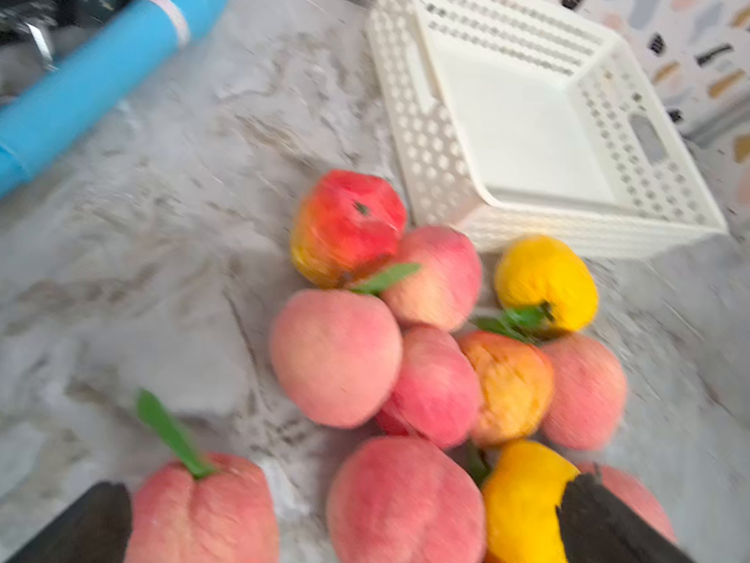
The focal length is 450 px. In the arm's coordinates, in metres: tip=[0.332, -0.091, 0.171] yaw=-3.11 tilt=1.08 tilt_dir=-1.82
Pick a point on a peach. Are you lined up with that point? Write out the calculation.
Peach: at (402, 510)
Going straight down, the gripper lands at: (219, 520)
Gap right in the picture ≈ 0.079 m
Gap up in the picture ≈ 0.005 m
Picture right, in the arm's axes = (cos(yaw), sin(yaw)) = (cos(-3.11), sin(-3.11)) = (-1.000, -0.032)
Picture up, in the arm's axes = (-sin(yaw), cos(yaw)) = (0.032, -1.000)
Move = gap right · picture right + gap up · picture up = 0.079 · (-1.000, -0.032) + 0.005 · (0.032, -1.000) = (-0.079, -0.008) m
New position = tip + move = (0.332, -0.091) + (-0.079, -0.008) = (0.253, -0.099) m
Length of the move = √((-0.079)² + (-0.008)²) = 0.079 m
Lined up (within 0.02 m)? 0.079 ≥ 0.02, so no
